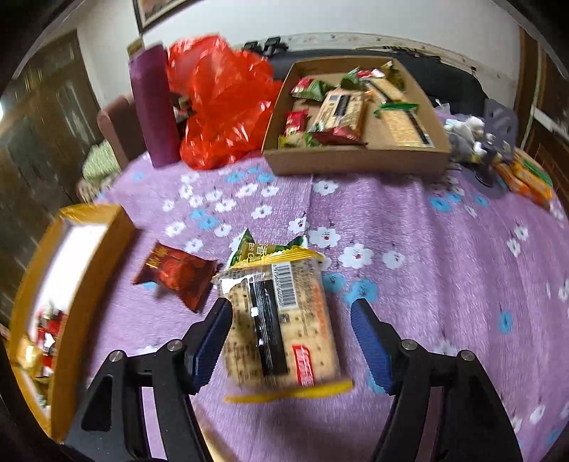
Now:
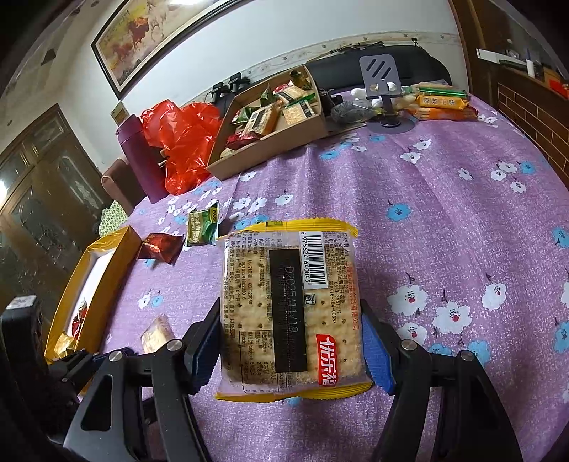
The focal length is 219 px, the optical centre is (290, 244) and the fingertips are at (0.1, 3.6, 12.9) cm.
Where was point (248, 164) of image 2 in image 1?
[326, 167]
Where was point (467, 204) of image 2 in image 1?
[546, 328]
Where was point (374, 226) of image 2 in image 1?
[491, 338]
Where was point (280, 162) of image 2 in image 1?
[379, 188]
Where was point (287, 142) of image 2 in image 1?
[393, 163]
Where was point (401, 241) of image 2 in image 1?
[504, 358]
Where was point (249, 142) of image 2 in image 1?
[347, 143]
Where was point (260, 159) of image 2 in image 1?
[345, 168]
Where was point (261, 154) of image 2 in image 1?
[353, 163]
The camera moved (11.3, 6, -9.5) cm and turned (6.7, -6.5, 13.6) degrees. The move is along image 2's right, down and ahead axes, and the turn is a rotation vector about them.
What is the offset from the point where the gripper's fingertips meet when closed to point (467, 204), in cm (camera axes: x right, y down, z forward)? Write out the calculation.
Match in image 1: (546, 328)
Lens distortion: too large to triangulate
Depth ≈ 14.4 cm
Right of the camera ≈ 15.6 cm
Down from the camera ≈ -3.5 cm
Offset = (right, down, depth) − fingertips = (15.6, -3.5, 14.4) − (0.1, 3.6, 12.9) = (15.5, -7.1, 1.5) cm
Between the fingers? no
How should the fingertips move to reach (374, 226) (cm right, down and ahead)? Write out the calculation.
Match in image 1: (491, 338)
Lens distortion: too large to triangulate
Depth ≈ 17.1 cm
Right of the camera ≈ 7.0 cm
Down from the camera ≈ -1.5 cm
Offset = (right, down, depth) − fingertips = (7.0, -1.5, 17.1) − (0.1, 3.6, 12.9) = (6.9, -5.1, 4.2) cm
Between the fingers? no
